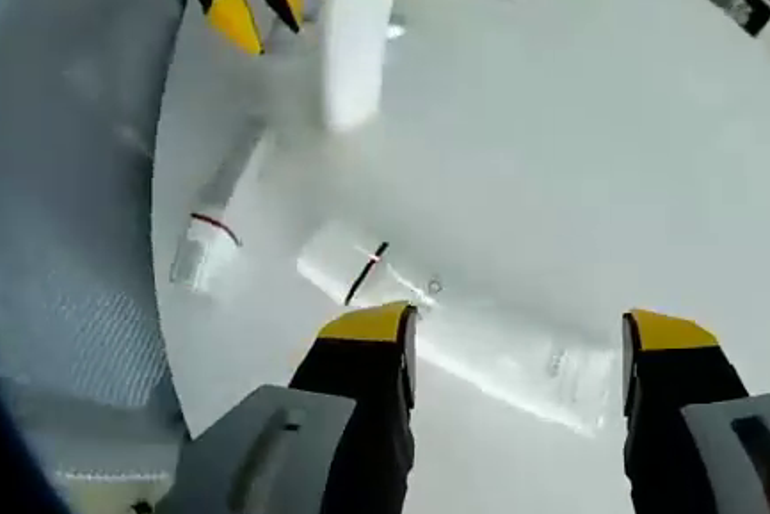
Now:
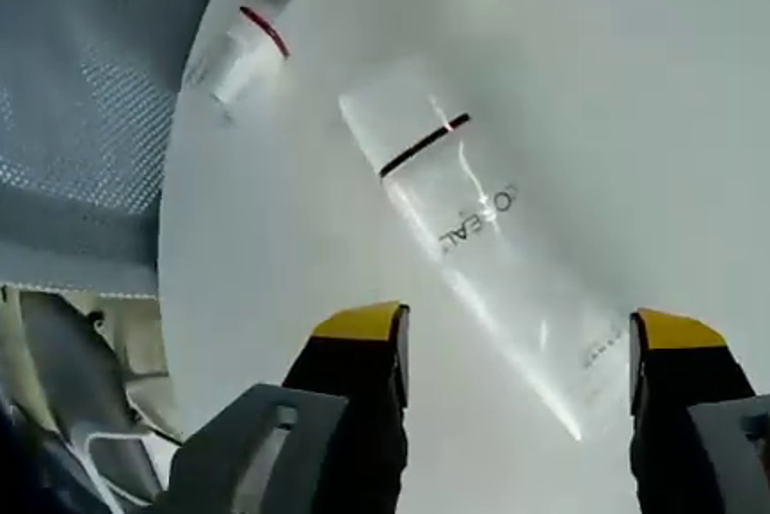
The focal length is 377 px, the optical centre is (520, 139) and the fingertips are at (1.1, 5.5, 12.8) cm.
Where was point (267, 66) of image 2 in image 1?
[227, 254]
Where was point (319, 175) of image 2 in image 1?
[301, 320]
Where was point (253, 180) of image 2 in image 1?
[251, 341]
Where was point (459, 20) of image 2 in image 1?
[353, 174]
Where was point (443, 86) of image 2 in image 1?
[362, 228]
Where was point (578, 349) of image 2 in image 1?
[544, 367]
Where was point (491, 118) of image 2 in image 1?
[407, 240]
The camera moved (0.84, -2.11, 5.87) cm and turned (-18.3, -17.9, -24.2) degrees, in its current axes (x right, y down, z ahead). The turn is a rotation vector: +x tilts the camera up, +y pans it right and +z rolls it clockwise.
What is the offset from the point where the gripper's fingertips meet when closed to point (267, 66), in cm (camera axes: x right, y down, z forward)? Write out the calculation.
In image 1: (227, 254)
Lens distortion: too large to triangulate
Estimated depth ≈ 13.8 cm
Right of the camera ≈ -11.2 cm
Down from the camera ≈ -3.2 cm
From the fingertips = (right, down, depth) - fingertips = (-11.2, -3.2, 13.8) - (1.1, 5.5, 12.8) = (-12.3, -8.7, 1.0) cm
Between the fingers? no
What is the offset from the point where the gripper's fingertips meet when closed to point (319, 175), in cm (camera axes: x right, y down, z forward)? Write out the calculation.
In image 1: (301, 320)
Lens distortion: too large to triangulate
Estimated depth ≈ 14.3 cm
Right of the camera ≈ -8.5 cm
Down from the camera ≈ 1.5 cm
From the fingertips = (right, down, depth) - fingertips = (-8.5, 1.5, 14.3) - (1.1, 5.5, 12.8) = (-9.6, -4.0, 1.5) cm
Between the fingers? no
